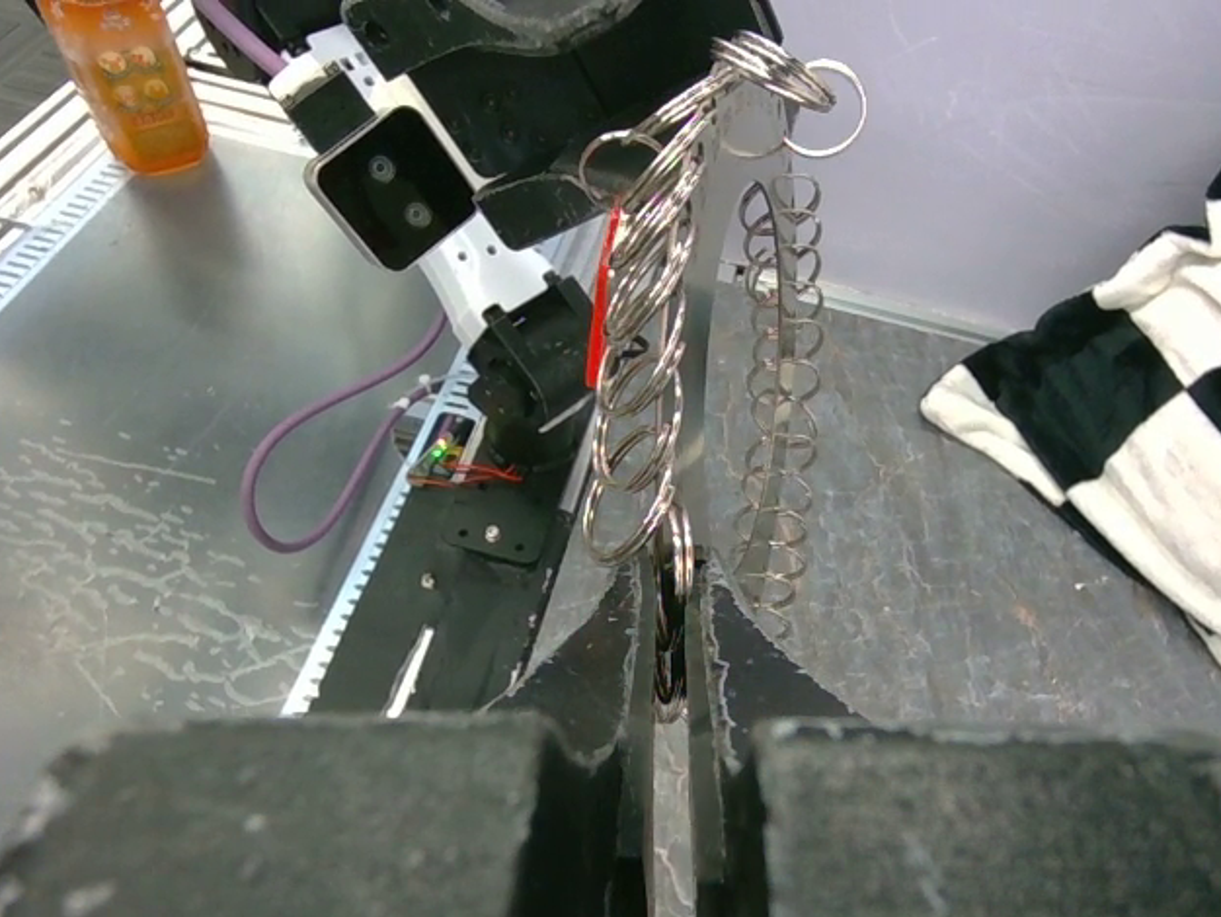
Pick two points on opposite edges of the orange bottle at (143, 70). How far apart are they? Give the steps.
Actual size ≈ 8.2 cm
Edges: (85, 98), (180, 53)
Size in the image = √((180 - 85)² + (98 - 53)²) = 105 px
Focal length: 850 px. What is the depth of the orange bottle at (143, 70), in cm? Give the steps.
Distance from the camera = focal length · actual size / size in the image = 850 · 8.2 / 105 = 66.4 cm
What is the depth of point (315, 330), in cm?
66.4
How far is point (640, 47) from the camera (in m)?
0.23
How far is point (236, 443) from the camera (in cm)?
59.7
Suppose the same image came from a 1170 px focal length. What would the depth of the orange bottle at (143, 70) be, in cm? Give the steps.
Distance from the camera = focal length · actual size / size in the image = 1170 · 8.2 / 105 = 91.4 cm
